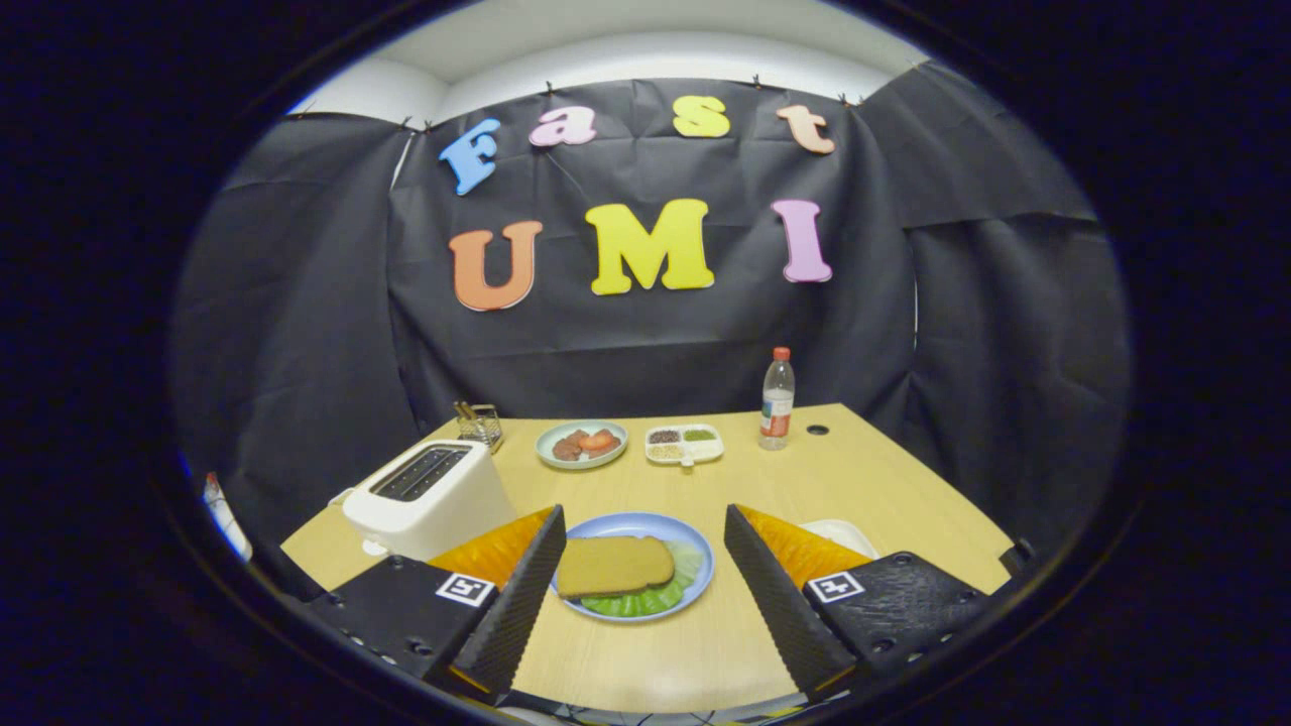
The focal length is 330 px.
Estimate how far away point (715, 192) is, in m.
0.833
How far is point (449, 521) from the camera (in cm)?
23.6
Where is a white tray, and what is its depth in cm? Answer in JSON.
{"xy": [706, 450], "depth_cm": 62.7}
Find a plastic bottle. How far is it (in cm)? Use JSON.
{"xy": [778, 386], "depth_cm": 59.6}
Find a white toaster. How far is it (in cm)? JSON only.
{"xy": [432, 500], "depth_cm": 22.6}
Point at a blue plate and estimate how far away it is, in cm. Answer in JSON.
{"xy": [629, 522], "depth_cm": 40.2}
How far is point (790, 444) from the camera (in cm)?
63.2
